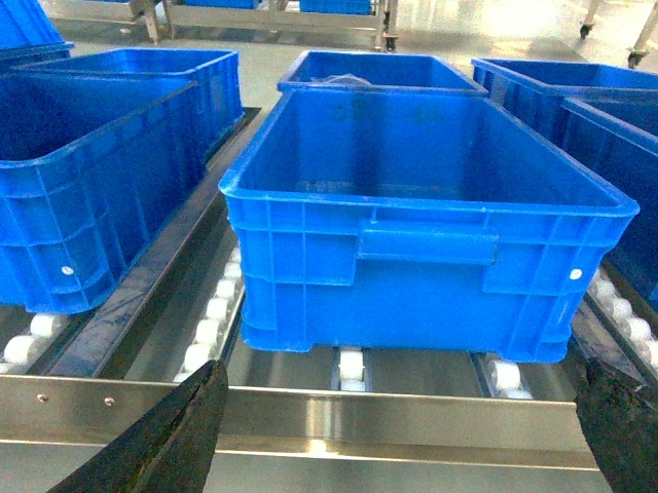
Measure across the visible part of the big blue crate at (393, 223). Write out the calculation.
Actual size ≈ 31.6 cm
Edges: (229, 216), (621, 233)
Size in pixels = √((621 - 229)² + (233 - 216)²) = 392 px
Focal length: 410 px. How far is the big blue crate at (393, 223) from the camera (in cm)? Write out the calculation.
Distance = focal length · actual size / size in pixels = 410 · 31.6 / 392 = 33.1 cm
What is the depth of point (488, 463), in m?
0.376
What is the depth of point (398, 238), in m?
0.304
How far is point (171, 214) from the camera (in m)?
0.618
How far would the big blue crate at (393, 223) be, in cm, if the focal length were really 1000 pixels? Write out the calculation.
Distance = focal length · actual size / size in pixels = 1000 · 31.6 / 392 = 80.6 cm
